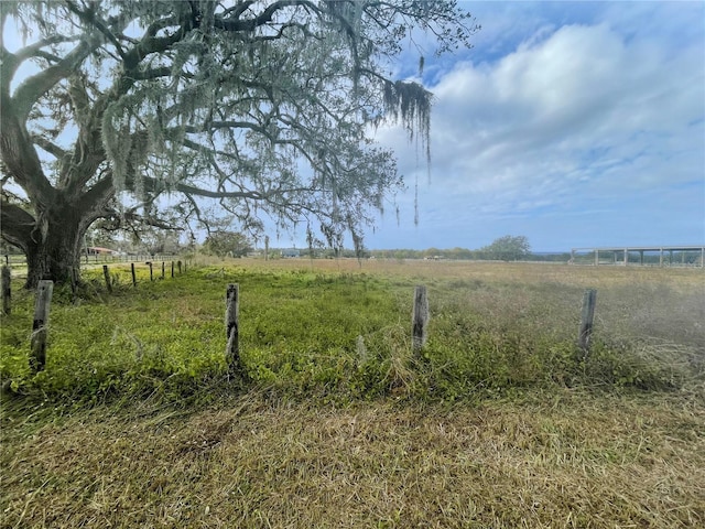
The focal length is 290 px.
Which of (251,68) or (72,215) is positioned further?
(72,215)

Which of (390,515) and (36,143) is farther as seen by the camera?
(36,143)

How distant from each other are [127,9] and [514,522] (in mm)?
7145

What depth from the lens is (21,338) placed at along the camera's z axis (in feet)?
11.9

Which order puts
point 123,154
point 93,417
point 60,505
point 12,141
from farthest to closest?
1. point 12,141
2. point 123,154
3. point 93,417
4. point 60,505

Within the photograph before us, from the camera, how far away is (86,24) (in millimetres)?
4422

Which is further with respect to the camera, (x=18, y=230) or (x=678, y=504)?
(x=18, y=230)

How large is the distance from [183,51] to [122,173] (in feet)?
7.42

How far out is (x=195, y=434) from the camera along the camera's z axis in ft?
7.20

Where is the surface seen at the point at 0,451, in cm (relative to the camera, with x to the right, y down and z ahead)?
(-239, 127, 194)

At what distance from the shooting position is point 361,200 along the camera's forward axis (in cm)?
661

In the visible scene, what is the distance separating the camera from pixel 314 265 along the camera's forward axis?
10.1 metres

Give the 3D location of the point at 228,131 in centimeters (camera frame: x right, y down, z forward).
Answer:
(-287, -308, 663)

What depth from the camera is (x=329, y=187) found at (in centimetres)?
664

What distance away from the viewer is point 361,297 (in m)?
7.81

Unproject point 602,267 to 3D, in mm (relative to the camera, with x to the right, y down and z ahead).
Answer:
(11528, 127, 13211)

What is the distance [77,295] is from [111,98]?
4.83 metres

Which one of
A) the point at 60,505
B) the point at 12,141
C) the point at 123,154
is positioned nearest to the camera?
the point at 60,505

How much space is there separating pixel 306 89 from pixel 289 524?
20.1 feet

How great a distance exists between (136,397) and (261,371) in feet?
3.52

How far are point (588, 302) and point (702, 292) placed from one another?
7.47 metres

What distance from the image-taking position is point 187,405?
2.56 m

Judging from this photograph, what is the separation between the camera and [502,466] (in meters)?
1.96
